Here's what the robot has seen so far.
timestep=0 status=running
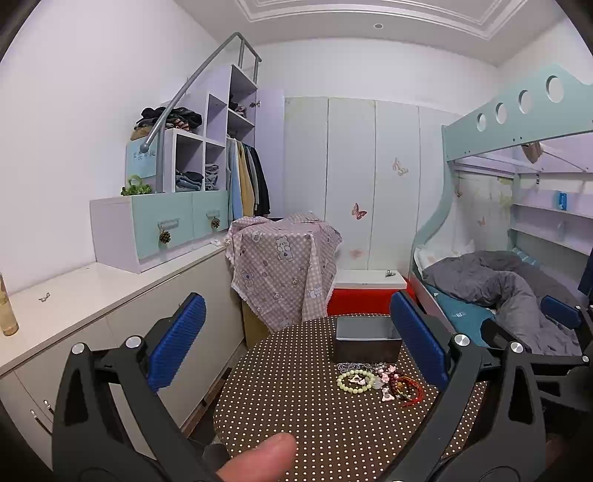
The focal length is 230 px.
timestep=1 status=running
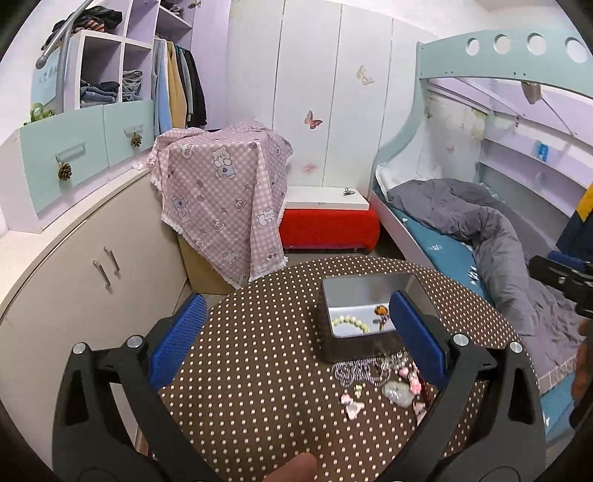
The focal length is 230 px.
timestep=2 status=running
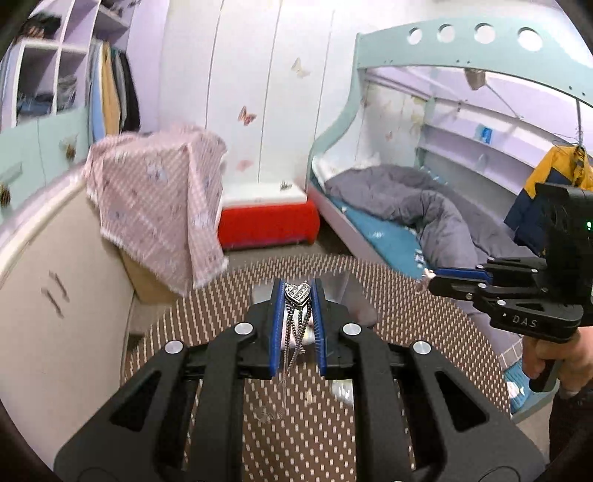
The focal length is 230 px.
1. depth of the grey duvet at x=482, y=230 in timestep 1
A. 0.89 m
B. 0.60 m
A
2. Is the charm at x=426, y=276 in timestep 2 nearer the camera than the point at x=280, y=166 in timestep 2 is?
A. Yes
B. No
A
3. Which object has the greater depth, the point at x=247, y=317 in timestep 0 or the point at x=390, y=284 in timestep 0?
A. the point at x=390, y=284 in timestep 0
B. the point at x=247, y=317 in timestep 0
A
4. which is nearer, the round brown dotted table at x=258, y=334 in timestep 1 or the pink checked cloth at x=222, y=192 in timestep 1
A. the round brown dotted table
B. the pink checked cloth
A
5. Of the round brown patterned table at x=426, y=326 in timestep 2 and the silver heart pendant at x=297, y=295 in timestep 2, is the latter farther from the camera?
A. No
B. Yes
A
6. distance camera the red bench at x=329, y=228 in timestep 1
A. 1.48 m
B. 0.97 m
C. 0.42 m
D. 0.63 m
A
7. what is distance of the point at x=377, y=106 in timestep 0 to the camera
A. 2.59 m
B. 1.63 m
B
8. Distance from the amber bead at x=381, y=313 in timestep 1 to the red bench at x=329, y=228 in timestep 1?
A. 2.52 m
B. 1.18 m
B
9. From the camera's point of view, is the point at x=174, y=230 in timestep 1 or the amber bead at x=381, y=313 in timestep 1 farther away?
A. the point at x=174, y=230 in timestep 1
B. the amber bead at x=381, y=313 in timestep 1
A
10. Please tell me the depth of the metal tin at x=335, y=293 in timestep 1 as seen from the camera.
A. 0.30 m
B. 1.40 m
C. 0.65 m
A
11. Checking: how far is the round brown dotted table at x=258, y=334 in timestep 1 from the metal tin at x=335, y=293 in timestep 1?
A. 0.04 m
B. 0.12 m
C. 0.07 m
B
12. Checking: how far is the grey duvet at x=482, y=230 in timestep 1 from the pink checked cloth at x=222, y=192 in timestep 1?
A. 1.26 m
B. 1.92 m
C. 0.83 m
A
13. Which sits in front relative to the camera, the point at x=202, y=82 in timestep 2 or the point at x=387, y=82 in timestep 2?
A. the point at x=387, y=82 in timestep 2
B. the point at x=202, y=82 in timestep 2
B
